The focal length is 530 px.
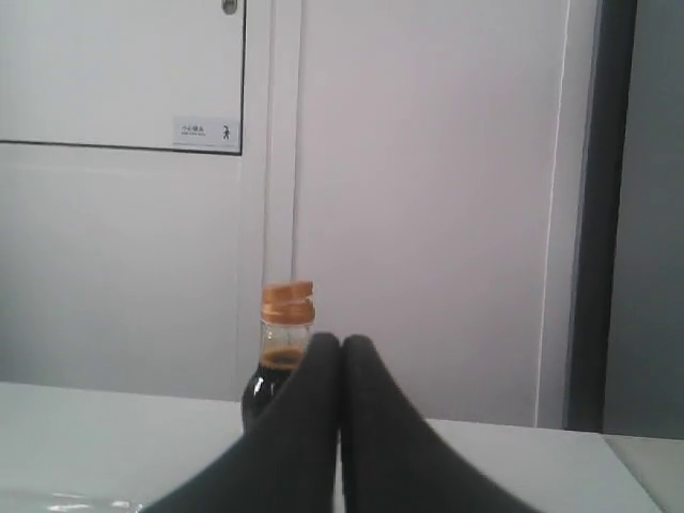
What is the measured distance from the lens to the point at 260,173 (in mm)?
1114

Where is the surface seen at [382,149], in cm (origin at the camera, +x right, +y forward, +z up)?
(8.5, 109.1, 17.5)

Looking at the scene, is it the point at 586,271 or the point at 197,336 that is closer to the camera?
the point at 586,271

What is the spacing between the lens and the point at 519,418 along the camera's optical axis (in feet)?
3.73

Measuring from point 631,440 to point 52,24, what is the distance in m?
1.27

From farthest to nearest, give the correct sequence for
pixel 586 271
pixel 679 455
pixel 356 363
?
pixel 586 271 > pixel 679 455 > pixel 356 363

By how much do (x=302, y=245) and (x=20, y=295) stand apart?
64.3 centimetres

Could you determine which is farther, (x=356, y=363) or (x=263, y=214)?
(x=263, y=214)

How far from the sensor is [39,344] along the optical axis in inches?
47.17

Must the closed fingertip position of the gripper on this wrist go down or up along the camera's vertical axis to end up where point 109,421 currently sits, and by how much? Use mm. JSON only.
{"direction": "down", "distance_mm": 216}

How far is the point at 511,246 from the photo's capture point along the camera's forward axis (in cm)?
109.5

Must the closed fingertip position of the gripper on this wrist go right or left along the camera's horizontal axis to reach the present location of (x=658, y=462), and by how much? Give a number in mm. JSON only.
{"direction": "right", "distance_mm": 387}

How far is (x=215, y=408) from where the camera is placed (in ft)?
2.46

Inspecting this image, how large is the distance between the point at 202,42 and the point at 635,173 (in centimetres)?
88.6

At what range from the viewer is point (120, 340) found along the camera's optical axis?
118.5 centimetres

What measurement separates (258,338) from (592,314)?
0.70 meters

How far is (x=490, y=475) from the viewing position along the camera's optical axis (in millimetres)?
598

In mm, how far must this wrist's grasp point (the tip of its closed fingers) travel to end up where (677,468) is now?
694

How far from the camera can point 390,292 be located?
44.24 inches

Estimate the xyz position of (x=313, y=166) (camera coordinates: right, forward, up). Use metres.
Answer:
(-0.057, 1.105, 0.141)

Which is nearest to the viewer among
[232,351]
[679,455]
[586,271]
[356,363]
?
[356,363]

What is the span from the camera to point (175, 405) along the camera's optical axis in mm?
752

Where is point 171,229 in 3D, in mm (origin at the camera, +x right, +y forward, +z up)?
(-366, 1143, 9)

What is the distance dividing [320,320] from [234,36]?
618 millimetres

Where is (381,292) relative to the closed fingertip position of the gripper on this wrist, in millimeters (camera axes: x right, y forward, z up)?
(86, 1005, -94)

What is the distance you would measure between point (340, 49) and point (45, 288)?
82.6 centimetres

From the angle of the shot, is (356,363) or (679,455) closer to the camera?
(356,363)
